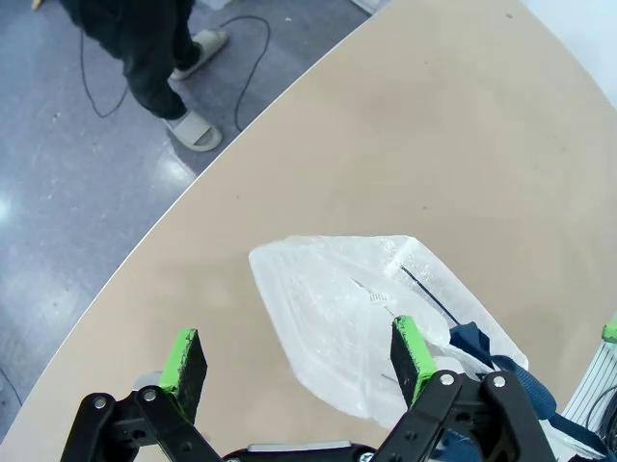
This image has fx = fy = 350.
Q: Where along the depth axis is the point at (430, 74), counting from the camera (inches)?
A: It's roughly 15.2 inches from the lens.
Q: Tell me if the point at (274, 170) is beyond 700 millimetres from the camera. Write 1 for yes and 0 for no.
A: 0
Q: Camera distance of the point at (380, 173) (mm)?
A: Roughly 367 millimetres.
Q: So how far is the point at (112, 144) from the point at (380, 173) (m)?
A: About 1.304 metres, straight-line.
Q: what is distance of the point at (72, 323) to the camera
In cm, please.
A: Its depth is about 115.5 centimetres.
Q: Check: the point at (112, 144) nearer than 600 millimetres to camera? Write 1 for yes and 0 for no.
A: 0
